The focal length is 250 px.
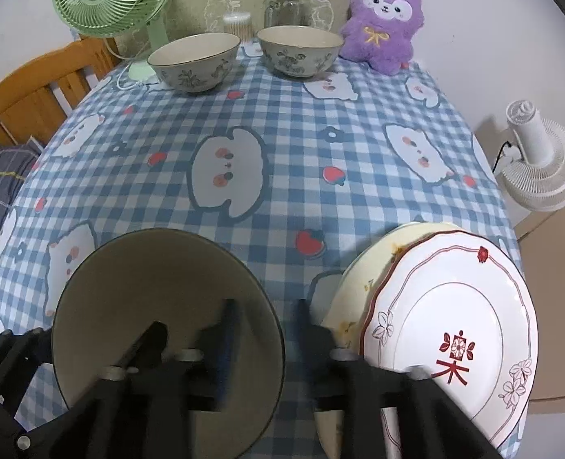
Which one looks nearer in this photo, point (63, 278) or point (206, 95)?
point (63, 278)

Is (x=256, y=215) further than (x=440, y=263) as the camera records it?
Yes

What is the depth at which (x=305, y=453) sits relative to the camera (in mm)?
124

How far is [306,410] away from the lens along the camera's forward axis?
14.1cm

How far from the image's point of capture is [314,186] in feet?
0.76

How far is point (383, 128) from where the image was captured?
0.930 ft

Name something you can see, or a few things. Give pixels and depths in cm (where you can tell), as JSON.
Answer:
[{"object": "cream plate", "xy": [364, 273], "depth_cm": 14.7}, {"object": "large plain bowl", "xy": [152, 290], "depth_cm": 12.2}, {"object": "white floor fan", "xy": [539, 167]}]

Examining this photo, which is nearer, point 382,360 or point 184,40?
point 382,360

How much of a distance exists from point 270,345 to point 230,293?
0.100 ft

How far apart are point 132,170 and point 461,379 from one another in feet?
1.19

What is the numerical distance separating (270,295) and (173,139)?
0.682 feet

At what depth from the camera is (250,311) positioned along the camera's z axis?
106 mm

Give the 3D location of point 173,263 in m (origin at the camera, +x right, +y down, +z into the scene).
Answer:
(-0.056, 0.017, 0.120)

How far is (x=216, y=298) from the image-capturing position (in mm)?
116

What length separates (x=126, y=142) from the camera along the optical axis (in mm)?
258

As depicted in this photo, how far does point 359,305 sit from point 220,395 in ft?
0.33

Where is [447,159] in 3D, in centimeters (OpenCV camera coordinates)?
(21.7, -9.4, 27.0)

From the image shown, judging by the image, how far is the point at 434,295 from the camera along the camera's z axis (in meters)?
0.15
